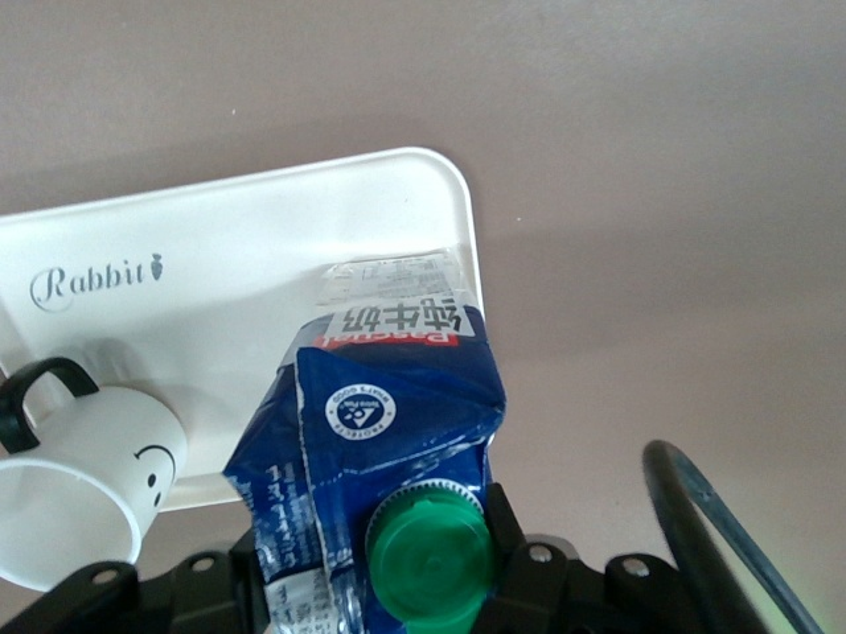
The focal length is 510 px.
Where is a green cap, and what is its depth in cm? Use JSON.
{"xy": [430, 547], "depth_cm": 11.9}
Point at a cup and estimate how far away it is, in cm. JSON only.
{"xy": [103, 514], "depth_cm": 31.4}
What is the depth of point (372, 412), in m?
0.129
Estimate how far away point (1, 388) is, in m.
0.269
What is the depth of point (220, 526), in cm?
39.9
